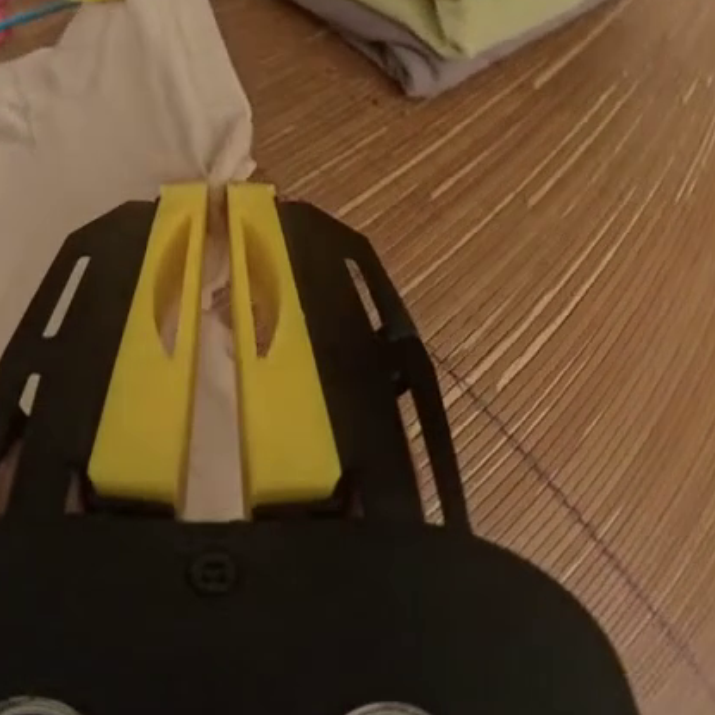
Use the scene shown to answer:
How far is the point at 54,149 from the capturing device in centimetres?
25.2

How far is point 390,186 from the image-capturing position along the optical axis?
31.1cm

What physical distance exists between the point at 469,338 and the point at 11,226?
0.289 metres

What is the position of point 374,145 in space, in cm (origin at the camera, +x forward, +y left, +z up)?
(32.0, -1.7, 14.5)

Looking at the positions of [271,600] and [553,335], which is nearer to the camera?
[271,600]

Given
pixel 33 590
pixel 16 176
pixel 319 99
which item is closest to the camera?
pixel 33 590

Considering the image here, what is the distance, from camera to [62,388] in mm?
66

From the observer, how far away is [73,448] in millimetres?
62

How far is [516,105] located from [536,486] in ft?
0.899

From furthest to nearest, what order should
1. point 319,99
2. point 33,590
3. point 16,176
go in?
point 319,99 > point 16,176 > point 33,590

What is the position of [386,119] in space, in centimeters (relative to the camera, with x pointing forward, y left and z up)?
(32.9, -2.9, 17.0)

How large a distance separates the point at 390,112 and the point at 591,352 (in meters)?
0.218

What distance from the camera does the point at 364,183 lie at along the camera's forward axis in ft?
1.011

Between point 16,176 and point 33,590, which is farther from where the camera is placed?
point 16,176

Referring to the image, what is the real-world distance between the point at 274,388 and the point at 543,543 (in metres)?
0.246

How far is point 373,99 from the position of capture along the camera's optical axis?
0.334 meters

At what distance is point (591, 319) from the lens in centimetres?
30.7

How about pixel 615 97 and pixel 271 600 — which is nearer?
pixel 271 600

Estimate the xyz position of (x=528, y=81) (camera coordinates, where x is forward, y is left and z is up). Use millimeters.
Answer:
(360, -158, 214)

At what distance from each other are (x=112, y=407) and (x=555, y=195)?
0.339 meters

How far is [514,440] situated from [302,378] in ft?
0.743

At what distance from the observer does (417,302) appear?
0.942 ft

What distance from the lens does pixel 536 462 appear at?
277 millimetres
